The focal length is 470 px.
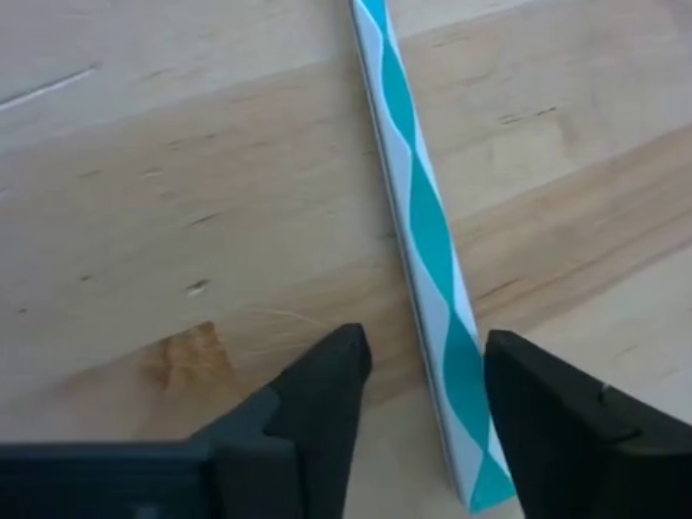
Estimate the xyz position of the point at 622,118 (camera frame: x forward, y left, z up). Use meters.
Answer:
(0.127, -0.078, 0.040)

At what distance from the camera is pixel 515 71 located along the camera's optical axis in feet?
0.395

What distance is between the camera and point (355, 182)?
10.9 centimetres

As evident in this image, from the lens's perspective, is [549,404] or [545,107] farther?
[545,107]

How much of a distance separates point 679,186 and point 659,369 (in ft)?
0.183

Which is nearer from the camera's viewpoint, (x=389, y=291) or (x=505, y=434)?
(x=505, y=434)

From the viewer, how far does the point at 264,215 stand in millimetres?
105

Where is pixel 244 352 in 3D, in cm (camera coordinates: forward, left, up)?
(10.7, 2.3, -2.1)

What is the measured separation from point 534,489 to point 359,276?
0.057 metres

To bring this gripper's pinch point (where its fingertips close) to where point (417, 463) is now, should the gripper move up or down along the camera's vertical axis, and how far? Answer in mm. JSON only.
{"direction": "down", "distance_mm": 32}

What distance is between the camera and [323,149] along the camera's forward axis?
10.7 centimetres

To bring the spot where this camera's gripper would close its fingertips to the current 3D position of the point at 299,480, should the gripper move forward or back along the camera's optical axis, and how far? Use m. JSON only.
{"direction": "back", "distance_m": 0.051}

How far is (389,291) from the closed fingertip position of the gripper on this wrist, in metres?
0.015

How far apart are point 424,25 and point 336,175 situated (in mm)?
46

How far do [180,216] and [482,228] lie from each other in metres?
0.074

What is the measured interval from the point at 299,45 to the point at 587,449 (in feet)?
0.311

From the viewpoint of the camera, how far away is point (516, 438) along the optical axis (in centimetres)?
8.4

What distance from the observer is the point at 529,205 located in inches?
4.90

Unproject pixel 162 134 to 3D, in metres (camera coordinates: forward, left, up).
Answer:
(0.100, 0.038, 0.026)

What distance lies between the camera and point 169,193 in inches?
4.00

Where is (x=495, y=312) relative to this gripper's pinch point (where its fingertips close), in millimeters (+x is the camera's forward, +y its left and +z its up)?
(16, -23, 6)

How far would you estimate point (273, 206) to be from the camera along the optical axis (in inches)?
4.16

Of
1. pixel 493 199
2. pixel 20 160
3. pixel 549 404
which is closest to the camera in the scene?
pixel 549 404

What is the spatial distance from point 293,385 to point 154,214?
0.051 metres

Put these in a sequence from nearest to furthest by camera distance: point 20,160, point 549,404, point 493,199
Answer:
point 549,404 → point 20,160 → point 493,199

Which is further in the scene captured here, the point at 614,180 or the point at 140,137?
the point at 614,180

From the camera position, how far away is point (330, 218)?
0.108 meters
